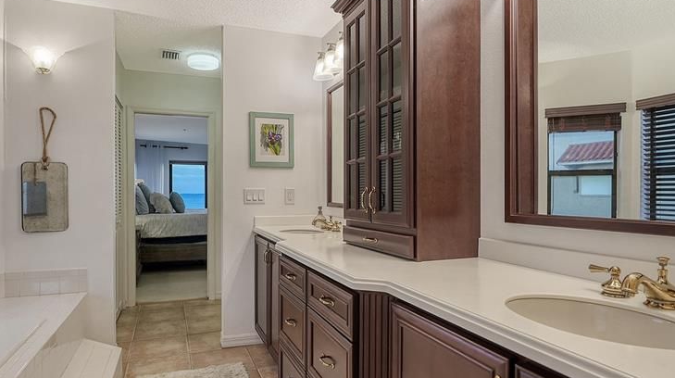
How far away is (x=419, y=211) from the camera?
155 cm

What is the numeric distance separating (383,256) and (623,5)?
44.4 inches

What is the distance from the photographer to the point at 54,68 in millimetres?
2624

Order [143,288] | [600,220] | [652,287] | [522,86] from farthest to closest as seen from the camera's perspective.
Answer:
[143,288] → [522,86] → [600,220] → [652,287]

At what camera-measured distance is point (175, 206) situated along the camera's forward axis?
285 inches

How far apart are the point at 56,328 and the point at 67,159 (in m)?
1.27

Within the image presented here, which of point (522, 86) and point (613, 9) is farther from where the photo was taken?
point (522, 86)

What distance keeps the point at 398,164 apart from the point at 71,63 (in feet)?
8.15

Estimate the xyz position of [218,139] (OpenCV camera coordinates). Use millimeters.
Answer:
(-1278, -518, 4097)

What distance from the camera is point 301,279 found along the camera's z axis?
5.73ft

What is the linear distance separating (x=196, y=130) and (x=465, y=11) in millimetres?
6769

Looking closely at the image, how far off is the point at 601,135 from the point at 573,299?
1.75 ft

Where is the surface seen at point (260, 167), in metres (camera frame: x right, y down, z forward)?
(-0.63, -0.17, 3.14)

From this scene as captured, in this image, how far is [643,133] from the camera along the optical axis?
1.16 metres

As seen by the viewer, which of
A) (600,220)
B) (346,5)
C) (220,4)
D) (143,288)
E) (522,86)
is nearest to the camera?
(600,220)

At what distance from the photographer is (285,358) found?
1.95 m

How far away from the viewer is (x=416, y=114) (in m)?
1.55

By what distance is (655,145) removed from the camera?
3.73 feet

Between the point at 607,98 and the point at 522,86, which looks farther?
the point at 522,86

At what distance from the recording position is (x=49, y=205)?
8.39 ft

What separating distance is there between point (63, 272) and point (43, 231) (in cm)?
32

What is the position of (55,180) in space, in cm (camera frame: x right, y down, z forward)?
(-196, -6, 258)

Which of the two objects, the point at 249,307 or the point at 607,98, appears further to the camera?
the point at 249,307
